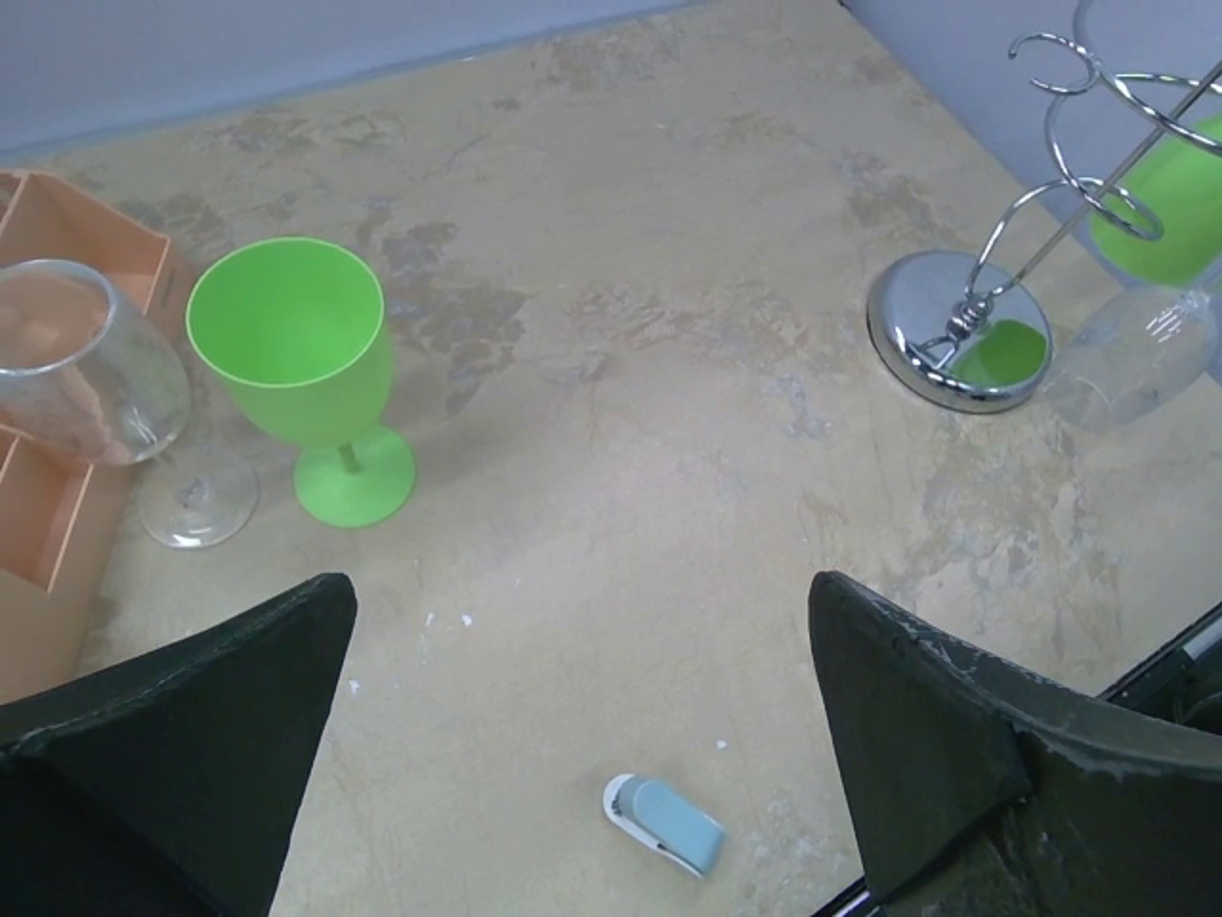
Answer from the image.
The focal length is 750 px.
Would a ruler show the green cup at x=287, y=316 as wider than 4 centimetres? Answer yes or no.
Yes

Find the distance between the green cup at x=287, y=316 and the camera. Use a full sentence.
The green cup at x=287, y=316 sits 37.1 centimetres from the camera.

